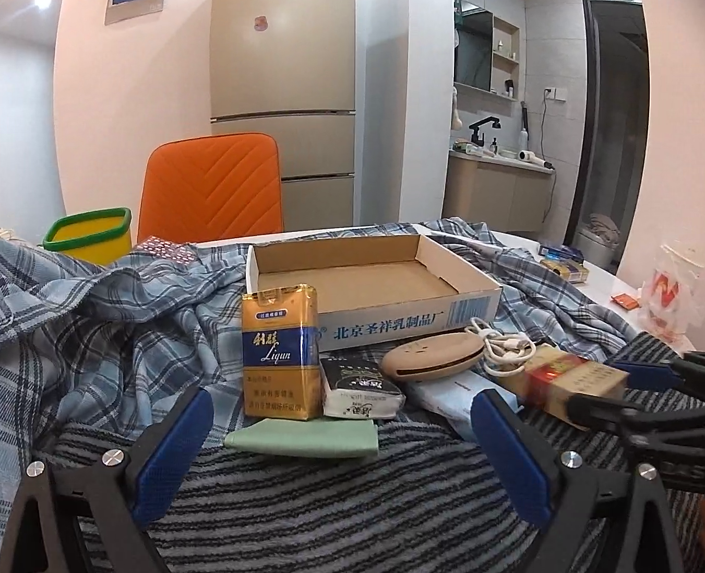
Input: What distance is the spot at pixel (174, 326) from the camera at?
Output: Roughly 0.27 m from the viewpoint.
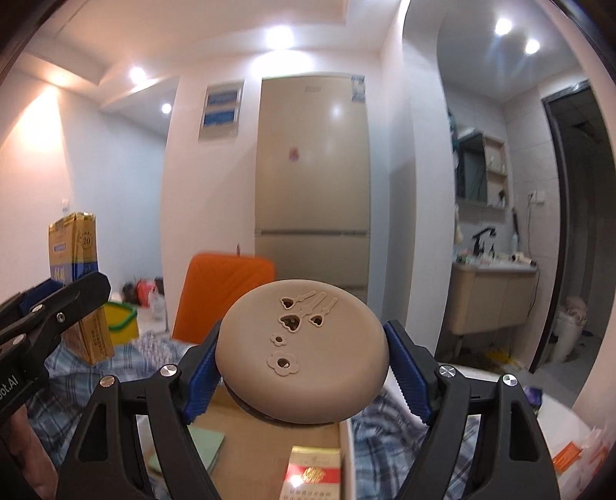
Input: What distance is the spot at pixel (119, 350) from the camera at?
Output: Roughly 0.32 m from the viewpoint.
